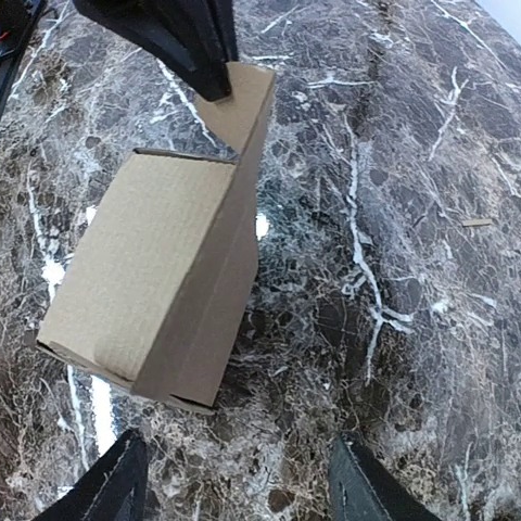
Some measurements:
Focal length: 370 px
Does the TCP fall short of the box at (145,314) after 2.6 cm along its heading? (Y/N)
Y
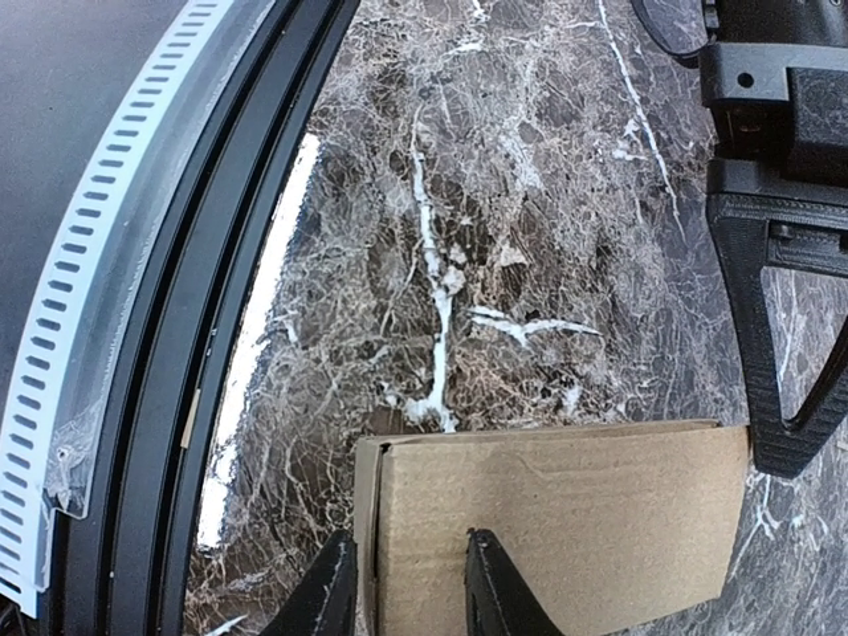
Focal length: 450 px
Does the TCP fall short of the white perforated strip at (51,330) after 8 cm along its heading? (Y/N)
Y
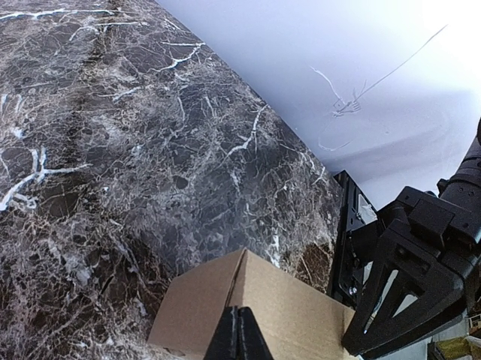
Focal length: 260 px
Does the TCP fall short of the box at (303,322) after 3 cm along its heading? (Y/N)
N
